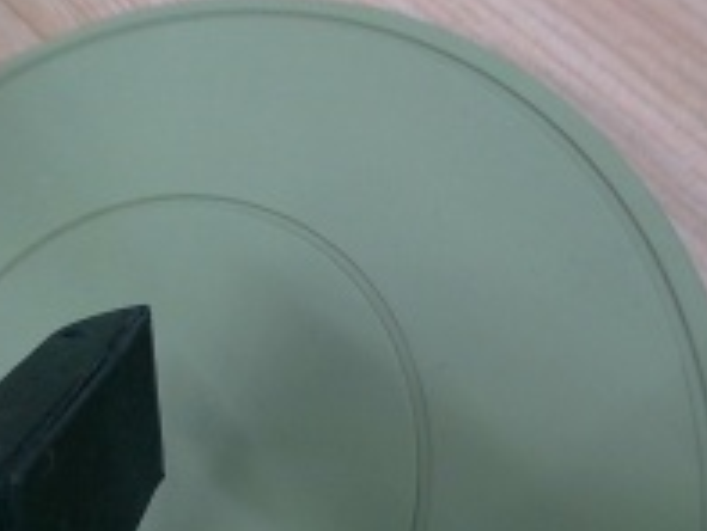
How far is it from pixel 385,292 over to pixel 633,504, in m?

Somewhere around 0.043 metres.

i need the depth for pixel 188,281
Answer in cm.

Somewhere near 12.0 centimetres.

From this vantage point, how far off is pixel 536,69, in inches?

It's roughly 5.3 inches from the lens.

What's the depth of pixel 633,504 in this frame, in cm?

The camera is 9.6 centimetres from pixel 633,504.

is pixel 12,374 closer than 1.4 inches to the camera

No

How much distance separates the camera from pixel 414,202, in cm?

Looks like 11.6 centimetres.

